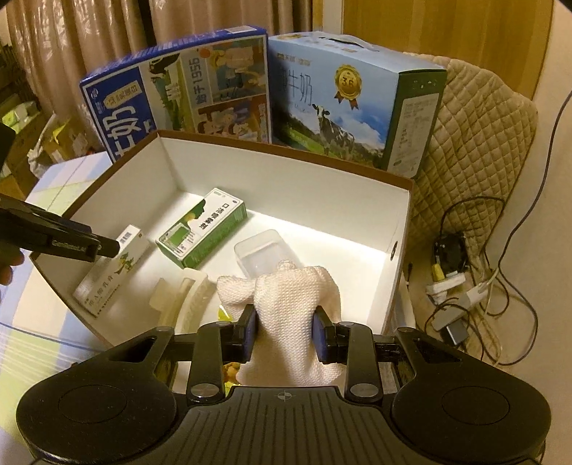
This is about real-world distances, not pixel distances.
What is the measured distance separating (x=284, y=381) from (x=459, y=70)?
57.2cm

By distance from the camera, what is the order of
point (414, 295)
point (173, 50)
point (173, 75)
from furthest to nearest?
point (414, 295), point (173, 75), point (173, 50)

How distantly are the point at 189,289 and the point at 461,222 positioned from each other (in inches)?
26.52

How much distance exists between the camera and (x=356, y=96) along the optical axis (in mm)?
301

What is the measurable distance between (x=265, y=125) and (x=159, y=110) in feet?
0.583

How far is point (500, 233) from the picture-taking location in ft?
1.961

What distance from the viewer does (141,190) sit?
13.76 inches

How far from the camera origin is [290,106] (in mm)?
423

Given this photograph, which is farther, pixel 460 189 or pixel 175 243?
pixel 460 189

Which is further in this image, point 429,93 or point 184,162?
point 184,162

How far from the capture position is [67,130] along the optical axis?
0.818 m

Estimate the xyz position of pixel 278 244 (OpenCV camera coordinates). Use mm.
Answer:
(-9, 15, 344)

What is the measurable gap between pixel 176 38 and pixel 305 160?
1.290 meters

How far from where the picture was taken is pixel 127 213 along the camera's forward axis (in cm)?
33.4

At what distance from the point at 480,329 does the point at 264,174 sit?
666mm

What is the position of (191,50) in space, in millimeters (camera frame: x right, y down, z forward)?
(-128, -252, 298)

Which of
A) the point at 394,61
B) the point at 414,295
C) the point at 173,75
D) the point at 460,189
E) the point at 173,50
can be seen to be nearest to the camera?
the point at 394,61

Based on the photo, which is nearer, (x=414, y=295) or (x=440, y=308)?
(x=440, y=308)

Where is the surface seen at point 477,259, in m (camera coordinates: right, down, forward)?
(0.584, 0.073, 0.680)

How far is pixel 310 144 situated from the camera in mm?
434

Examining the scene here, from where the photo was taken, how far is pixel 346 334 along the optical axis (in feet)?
0.318

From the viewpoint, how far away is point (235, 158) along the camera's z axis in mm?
319

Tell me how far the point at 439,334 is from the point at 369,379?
63.3 cm
